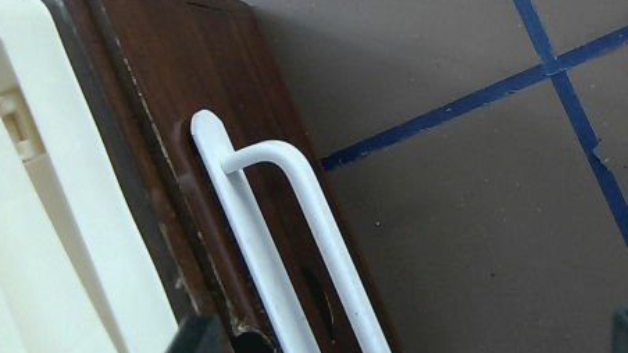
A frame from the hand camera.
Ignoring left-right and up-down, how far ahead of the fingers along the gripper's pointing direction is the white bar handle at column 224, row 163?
9.5 cm.
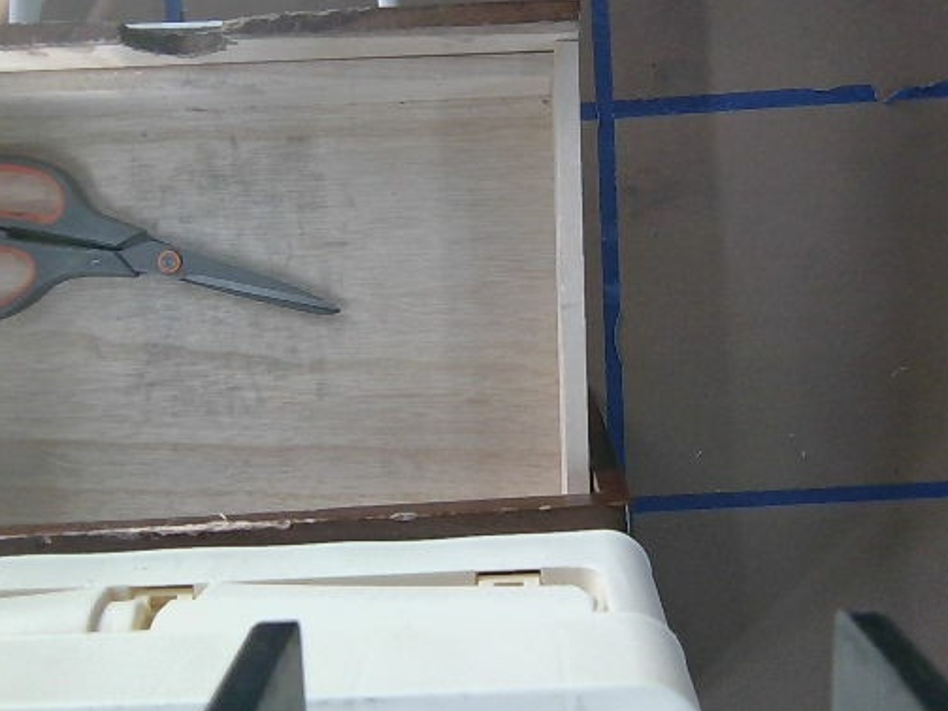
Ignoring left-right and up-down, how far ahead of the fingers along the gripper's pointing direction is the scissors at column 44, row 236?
24.3 cm.
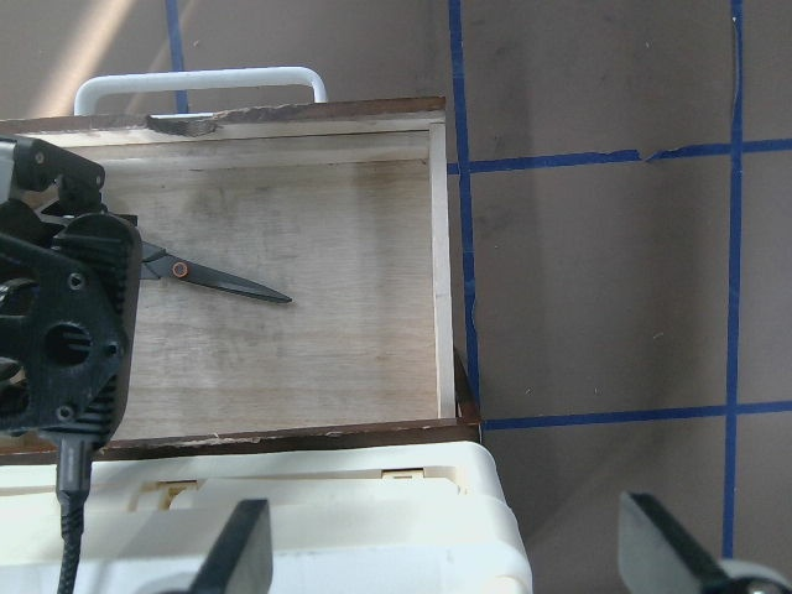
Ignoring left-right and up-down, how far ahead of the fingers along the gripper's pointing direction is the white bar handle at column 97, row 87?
22.3 cm.
